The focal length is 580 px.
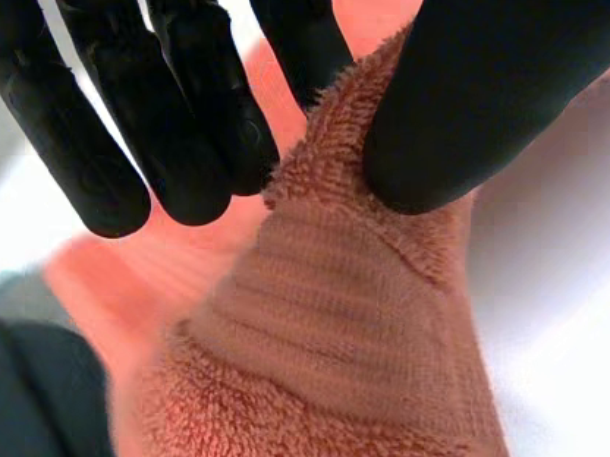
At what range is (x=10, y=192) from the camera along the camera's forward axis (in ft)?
1.80

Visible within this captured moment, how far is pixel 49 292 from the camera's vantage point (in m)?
0.34

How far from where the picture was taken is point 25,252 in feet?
1.57

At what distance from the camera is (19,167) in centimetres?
56.5

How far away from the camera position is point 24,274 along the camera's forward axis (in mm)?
373
